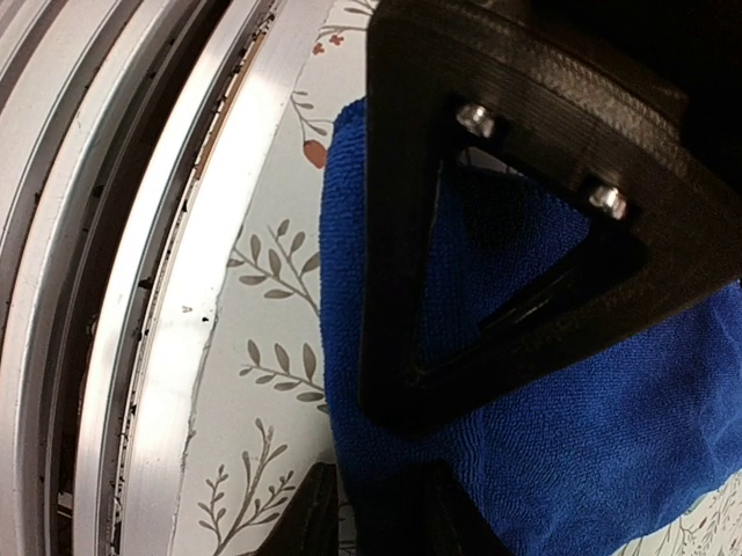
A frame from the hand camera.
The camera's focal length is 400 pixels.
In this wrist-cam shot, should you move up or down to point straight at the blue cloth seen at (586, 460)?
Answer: down
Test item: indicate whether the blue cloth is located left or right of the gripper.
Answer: right
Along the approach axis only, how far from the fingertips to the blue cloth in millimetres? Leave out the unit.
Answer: 10
